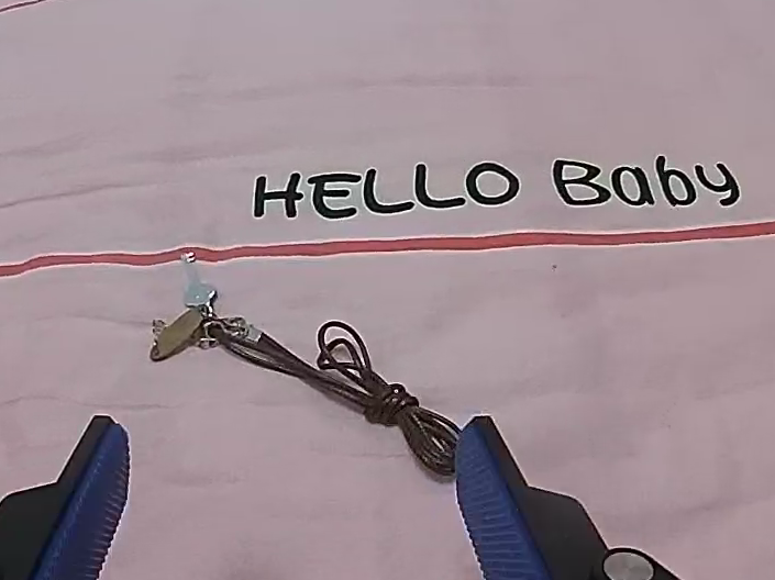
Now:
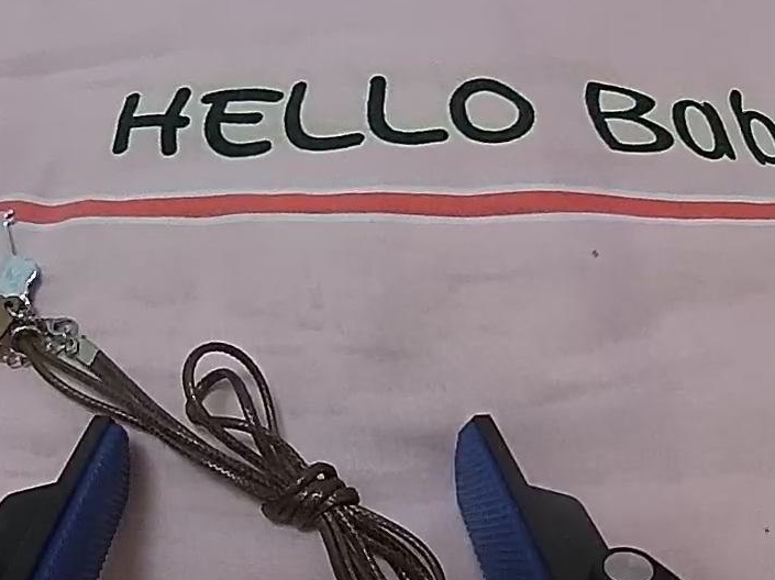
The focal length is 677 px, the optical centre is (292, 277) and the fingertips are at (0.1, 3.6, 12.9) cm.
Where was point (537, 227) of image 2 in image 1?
[522, 255]
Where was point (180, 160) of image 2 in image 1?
[300, 221]
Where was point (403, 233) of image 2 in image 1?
[441, 263]
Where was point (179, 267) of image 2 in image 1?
[309, 286]
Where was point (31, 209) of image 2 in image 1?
[205, 252]
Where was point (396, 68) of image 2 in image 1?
[432, 157]
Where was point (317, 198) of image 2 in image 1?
[389, 242]
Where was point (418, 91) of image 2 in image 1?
[446, 173]
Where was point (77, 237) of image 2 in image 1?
[240, 269]
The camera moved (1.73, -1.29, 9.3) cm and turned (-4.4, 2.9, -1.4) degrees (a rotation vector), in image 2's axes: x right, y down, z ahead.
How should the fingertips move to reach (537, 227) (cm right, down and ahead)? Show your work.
In image 1: (522, 255)
Lens distortion: small
Without the rotation = (522, 255) rotated by (4.4, -2.9, 1.4) degrees = (487, 209)
Shift in x = 487 − 537 = -50 px
Pixels from centre = 487 − 292 = 195 px
Depth = (focal length × move right − pixels from centre × move ahead) ÷ shift = (677 × 1.73 − 195 × 9.3) ÷ (-50) = (1171.21 − 1813.5) ÷ (-50) = -642.29 ÷ (-50) = 12.8 cm
Right of the camera ≈ 4.9 cm
Down from the camera ≈ -1.0 cm
Offset = (right, down, depth) − fingertips = (4.9, -1.0, 12.8) − (0.1, 3.6, 12.9) = (4.8, -4.6, -0.1) cm
Is that point where the fingertips would close? no
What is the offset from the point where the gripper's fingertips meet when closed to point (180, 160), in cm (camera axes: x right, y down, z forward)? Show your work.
In image 1: (300, 221)
Lens distortion: small
Without the rotation = (300, 221) rotated by (4.4, -2.9, 1.4) degrees = (268, 168)
Shift in x = 268 − 180 = 88 px
Pixels from centre = 268 − 292 = -24 px
Depth = (focal length × move right − pixels from centre × move ahead) ÷ shift = (677 × 1.73 − (-24) × 9.3) ÷ 88 = (1171.21 − (-223.2)) ÷ 88 = 1394.41 ÷ 88 = 15.8 cm
Right of the camera = (x − centre x) × depth ÷ focal length = (180 − 292) × 15.8 ÷ 677 = -2.6 cm
Down from the camera = (y − centre y) × depth ÷ focal length = (160 − 277) × 15.8 ÷ 677 = -2.7 cm
Offset = (right, down, depth) − fingertips = (-2.6, -2.7, 15.8) − (0.1, 3.6, 12.9) = (-2.7, -6.3, 2.9) cm
Is that point where the fingertips would close? no
